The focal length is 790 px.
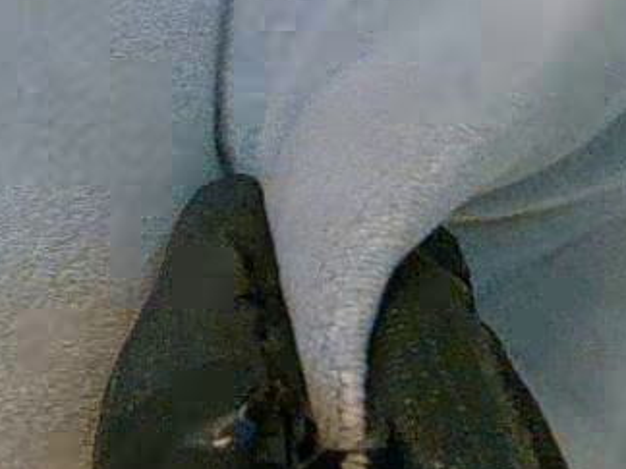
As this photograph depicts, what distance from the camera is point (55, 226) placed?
8.3 centimetres

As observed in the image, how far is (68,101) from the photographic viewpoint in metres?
0.088

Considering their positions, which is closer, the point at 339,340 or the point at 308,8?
the point at 339,340

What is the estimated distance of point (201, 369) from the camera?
6.4cm

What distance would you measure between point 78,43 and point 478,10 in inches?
1.80

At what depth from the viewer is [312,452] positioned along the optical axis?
64 mm

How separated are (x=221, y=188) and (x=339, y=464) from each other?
29 mm

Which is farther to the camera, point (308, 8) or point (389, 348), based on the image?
point (308, 8)

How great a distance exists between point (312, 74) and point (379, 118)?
0.013 meters

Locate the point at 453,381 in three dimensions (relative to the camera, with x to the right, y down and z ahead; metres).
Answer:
(0.011, 0.011, 0.064)

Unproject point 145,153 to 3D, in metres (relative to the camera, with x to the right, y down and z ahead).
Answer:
(-0.019, -0.009, 0.090)

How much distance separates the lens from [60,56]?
0.292 feet

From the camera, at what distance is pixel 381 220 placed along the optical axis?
0.069m

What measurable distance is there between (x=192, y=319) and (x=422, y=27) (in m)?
0.039

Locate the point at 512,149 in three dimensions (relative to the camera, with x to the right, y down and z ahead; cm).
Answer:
(1.9, -0.8, 7.8)

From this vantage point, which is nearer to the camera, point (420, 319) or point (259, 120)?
point (420, 319)

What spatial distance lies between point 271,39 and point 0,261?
40mm

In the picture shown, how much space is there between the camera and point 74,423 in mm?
77

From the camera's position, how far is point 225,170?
93mm

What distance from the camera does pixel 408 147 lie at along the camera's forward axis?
72mm
